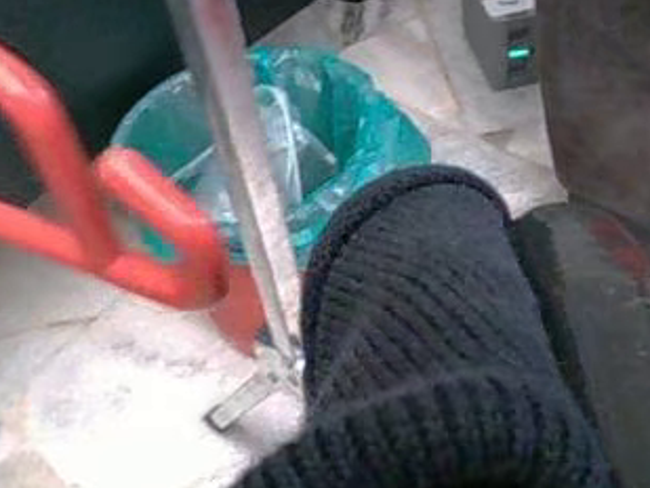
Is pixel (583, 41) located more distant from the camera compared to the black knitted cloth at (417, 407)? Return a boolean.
true
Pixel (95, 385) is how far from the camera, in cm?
97.9 cm
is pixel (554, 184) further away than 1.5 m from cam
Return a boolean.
false
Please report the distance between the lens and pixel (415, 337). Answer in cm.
6.6 cm
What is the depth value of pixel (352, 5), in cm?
141.3 cm
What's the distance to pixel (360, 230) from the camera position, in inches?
3.3 in
